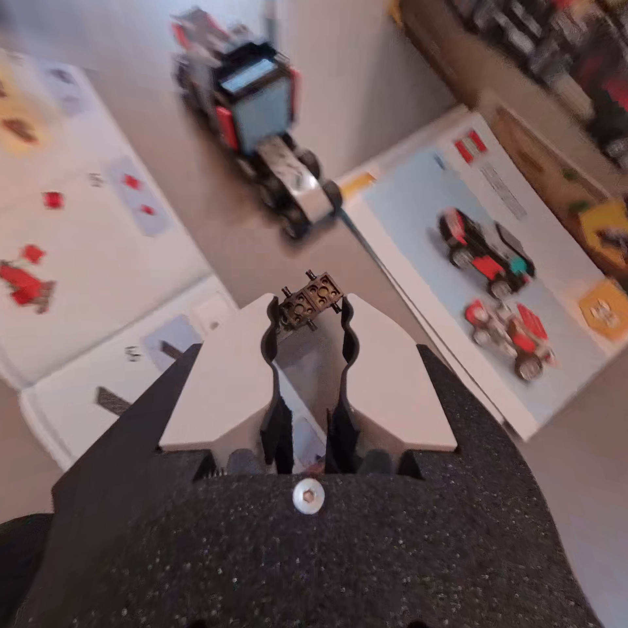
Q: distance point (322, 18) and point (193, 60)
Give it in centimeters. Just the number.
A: 14.3
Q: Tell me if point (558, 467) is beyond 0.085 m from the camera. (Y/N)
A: Y
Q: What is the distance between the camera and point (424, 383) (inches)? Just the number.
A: 3.1
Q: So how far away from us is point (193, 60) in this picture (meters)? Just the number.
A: 0.116
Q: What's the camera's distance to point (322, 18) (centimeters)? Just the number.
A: 19.3
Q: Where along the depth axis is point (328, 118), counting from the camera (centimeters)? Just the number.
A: 18.6
